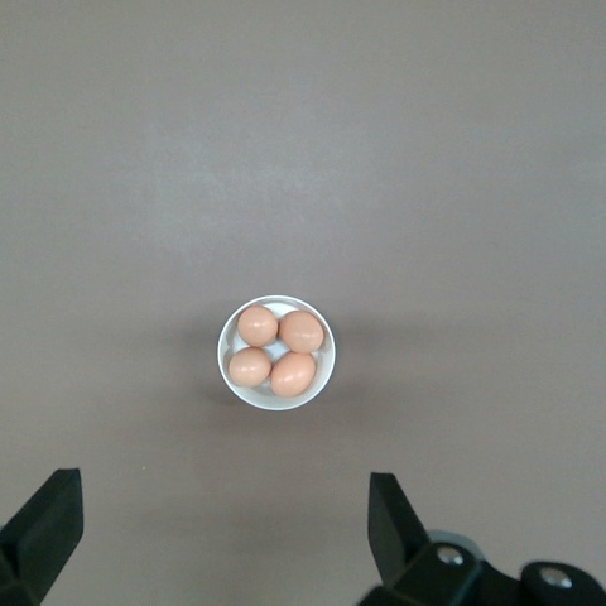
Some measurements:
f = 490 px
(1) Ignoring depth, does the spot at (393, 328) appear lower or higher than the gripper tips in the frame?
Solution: Higher
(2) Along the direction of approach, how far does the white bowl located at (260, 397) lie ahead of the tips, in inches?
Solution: 13.3 in
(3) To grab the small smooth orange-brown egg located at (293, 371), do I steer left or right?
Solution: Right
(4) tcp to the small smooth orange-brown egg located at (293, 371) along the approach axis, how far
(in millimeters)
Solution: 329 mm
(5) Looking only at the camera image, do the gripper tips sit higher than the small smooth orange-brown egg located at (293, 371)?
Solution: No
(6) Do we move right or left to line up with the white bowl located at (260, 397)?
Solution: Right
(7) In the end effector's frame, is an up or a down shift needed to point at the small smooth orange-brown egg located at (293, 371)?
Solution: Down
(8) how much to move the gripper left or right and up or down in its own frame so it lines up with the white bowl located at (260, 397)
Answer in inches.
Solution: 0.5 in right; 3.0 in down
